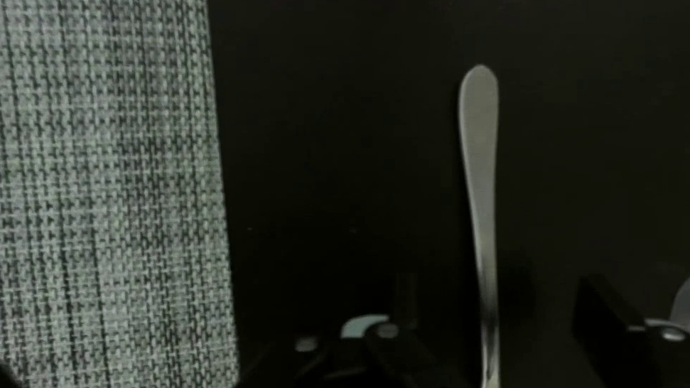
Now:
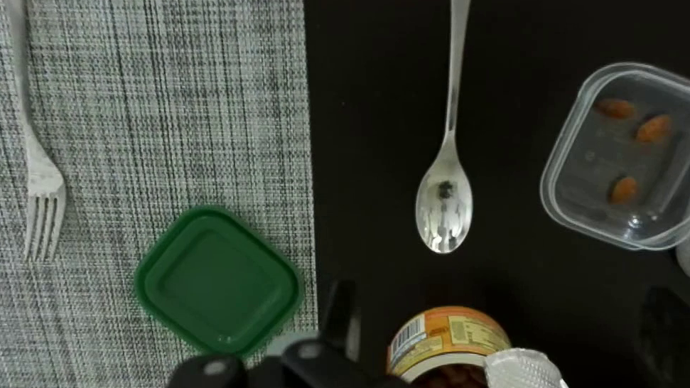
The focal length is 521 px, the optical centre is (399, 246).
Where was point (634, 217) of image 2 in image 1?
out of view
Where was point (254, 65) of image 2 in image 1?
[133, 302]
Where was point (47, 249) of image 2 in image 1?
out of view
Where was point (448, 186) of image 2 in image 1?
out of view
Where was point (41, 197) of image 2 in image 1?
out of view
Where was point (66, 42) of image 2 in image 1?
out of view
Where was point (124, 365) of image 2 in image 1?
out of view
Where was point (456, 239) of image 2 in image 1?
out of view
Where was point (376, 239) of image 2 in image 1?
out of view
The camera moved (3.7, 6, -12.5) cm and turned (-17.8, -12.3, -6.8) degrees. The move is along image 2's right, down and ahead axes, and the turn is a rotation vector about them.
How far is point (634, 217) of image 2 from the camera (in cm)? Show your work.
In image 1: out of view, so can't triangulate
Depth by eye: about 30.1 cm
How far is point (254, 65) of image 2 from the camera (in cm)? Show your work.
In image 1: (133, 302)
Lens distortion: small
Without the rotation = (133, 302) rotated by (17.8, 12.3, 6.8) degrees = (263, 116)
Disparity in y = 116 - 65 = 51 px
Pixels from centre = 116 - 246 = -130 px
Depth = (focal length * move down - pixels from centre * move ahead) / disparity = (521 * 6 - (-130) * (-12.5)) / 51 = (3126 - 1625) / 51 = 1501 / 51 = 29.4 cm
